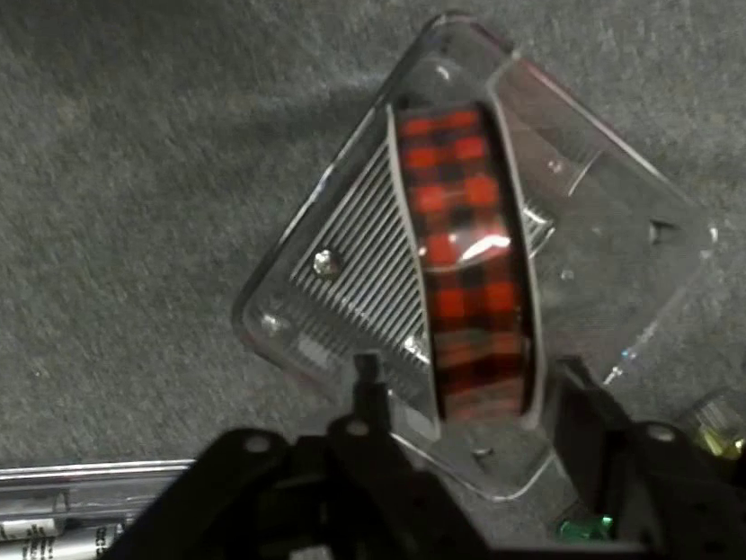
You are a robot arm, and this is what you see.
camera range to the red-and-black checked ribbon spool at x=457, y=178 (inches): 6
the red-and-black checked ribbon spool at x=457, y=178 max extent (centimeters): 8
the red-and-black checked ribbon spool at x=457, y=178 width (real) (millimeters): 24
